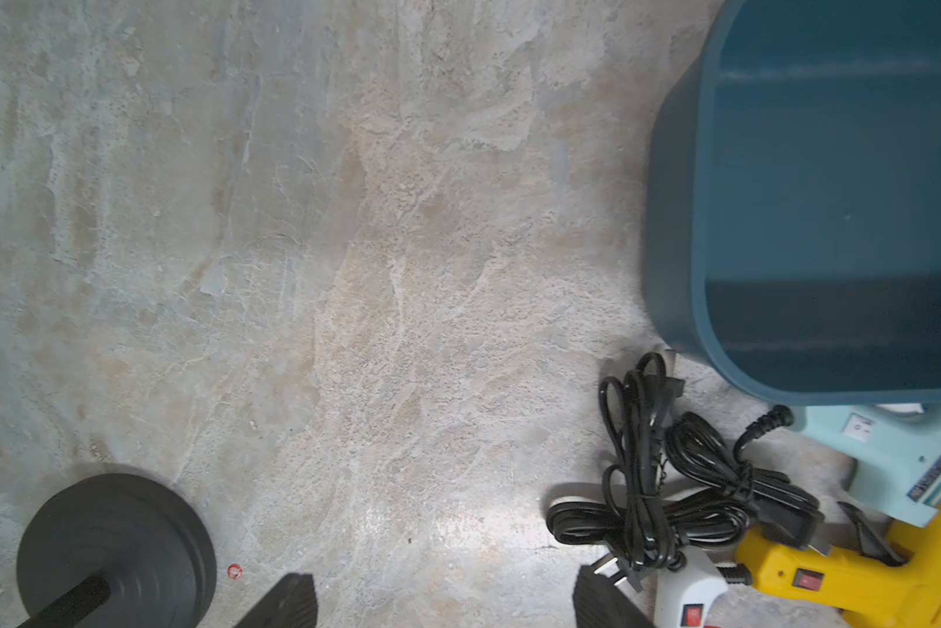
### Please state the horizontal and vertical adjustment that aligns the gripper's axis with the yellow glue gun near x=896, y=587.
right by 25.1 centimeters, down by 11.3 centimeters

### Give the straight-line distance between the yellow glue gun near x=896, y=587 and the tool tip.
28.7 centimeters

